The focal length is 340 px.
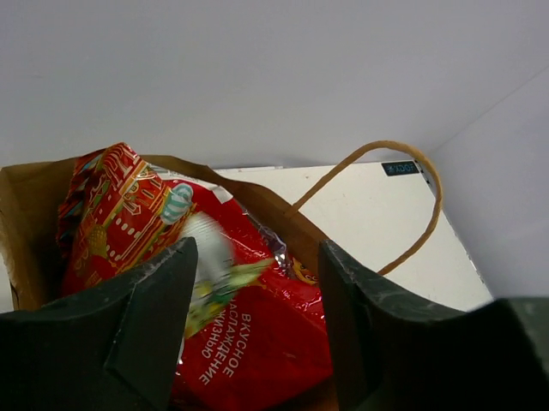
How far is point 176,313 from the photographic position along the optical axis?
117 millimetres

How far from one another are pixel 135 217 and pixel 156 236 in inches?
0.66

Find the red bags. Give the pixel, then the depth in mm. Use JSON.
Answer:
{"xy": [257, 342], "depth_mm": 223}

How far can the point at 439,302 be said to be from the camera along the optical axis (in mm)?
610

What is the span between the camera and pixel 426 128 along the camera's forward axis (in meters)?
0.664

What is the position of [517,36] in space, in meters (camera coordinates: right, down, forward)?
(0.362, -0.250, 0.483)

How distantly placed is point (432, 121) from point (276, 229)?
1.764 feet

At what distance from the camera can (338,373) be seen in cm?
10.4

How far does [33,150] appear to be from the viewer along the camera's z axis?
15.12 inches

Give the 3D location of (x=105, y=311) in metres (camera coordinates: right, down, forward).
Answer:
(-0.034, 0.021, 0.069)

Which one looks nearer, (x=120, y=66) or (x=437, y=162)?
(x=120, y=66)

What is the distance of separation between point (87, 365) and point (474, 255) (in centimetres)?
83.6

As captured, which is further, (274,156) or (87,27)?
(274,156)

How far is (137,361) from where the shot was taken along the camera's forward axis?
8.4cm

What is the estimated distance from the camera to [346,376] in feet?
0.304

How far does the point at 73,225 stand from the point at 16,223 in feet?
0.134

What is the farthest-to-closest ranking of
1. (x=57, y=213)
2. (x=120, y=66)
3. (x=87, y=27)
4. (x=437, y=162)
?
(x=437, y=162) → (x=120, y=66) → (x=87, y=27) → (x=57, y=213)

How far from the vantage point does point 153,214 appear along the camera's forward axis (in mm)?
193
